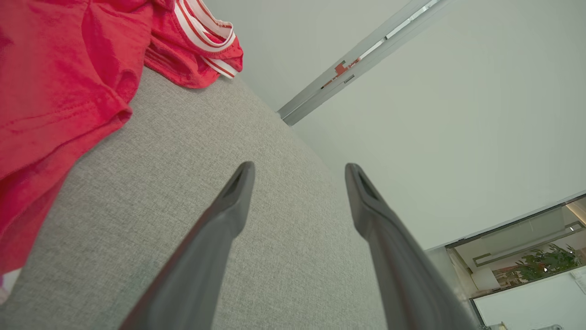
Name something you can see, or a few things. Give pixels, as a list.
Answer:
- window [526,256]
- plant [545,266]

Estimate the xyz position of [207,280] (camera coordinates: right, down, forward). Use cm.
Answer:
(-2.4, 3.5, 6.2)

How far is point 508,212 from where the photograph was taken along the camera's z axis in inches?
36.18

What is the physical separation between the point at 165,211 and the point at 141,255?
0.034 metres

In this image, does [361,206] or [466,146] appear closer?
[361,206]

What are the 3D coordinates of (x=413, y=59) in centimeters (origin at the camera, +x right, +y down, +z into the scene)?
(33.9, -27.5, 61.8)

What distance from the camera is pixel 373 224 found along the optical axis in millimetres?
74

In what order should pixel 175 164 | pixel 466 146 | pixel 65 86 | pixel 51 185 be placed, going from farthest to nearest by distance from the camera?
1. pixel 466 146
2. pixel 175 164
3. pixel 65 86
4. pixel 51 185

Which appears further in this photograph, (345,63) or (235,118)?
(345,63)

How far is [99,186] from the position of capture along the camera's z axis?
0.145 m

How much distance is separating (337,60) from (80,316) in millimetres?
685

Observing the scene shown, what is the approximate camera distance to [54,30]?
0.137m

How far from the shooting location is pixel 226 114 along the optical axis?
290mm

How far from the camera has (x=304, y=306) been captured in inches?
8.77

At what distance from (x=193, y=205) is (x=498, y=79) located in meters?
0.854

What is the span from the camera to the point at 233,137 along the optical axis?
0.275 meters

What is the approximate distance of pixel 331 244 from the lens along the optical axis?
313 mm

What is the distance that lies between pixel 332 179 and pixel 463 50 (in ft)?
1.732
